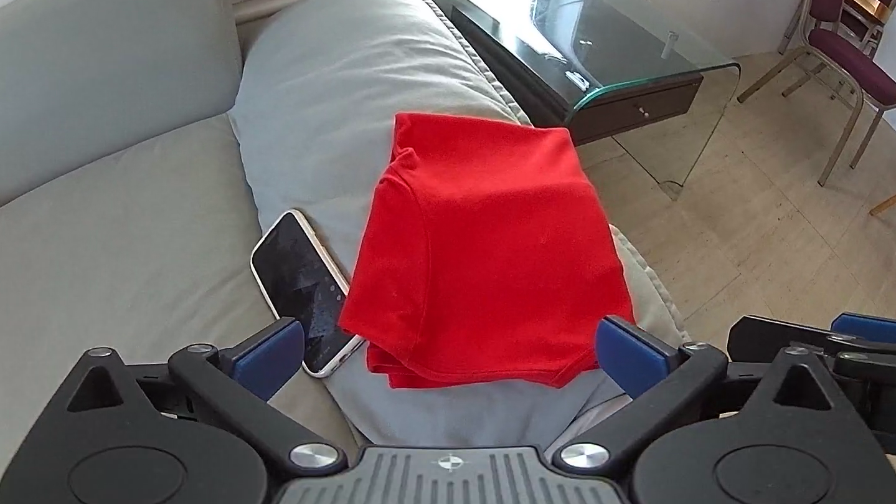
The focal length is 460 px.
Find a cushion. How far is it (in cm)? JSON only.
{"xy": [127, 51], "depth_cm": 49.3}
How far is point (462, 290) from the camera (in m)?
0.331
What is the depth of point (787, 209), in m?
1.134
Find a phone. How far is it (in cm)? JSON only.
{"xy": [299, 281], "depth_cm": 38.3}
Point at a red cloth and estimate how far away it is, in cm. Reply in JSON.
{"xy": [490, 270], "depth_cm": 33.8}
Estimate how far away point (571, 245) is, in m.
0.350
